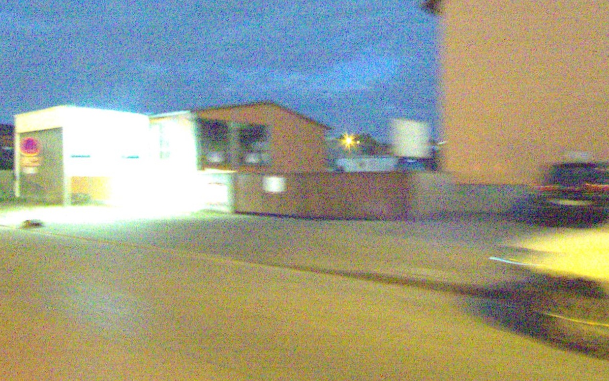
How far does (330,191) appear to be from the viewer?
57.4 ft

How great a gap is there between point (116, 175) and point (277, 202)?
24.9 ft

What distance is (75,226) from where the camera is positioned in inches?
634

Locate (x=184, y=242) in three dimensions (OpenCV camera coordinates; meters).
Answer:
(-2.89, 1.21, 12.01)

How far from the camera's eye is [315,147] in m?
29.1

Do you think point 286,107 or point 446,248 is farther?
point 286,107

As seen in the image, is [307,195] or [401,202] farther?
[307,195]

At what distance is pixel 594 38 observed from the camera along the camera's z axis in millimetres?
16339

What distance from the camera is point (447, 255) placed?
9.24 metres

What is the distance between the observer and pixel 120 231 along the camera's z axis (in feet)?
47.5

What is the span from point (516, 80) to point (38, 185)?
1079 inches

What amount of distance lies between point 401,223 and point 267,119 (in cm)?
1272

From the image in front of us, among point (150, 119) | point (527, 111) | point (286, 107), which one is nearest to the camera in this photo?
point (527, 111)

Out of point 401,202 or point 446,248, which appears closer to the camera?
point 446,248

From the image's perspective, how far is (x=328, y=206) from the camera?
57.6ft

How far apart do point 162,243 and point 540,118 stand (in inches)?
506

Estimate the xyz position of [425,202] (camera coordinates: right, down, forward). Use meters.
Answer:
(3.97, 0.37, 17.26)

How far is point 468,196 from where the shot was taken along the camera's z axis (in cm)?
1884

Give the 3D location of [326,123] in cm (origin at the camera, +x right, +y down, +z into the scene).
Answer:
(121, -378, 2960)

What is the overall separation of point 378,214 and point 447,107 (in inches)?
213

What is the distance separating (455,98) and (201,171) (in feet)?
34.7

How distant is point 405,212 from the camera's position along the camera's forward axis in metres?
16.6

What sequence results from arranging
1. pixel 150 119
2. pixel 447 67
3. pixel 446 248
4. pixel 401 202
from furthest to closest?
pixel 150 119, pixel 447 67, pixel 401 202, pixel 446 248
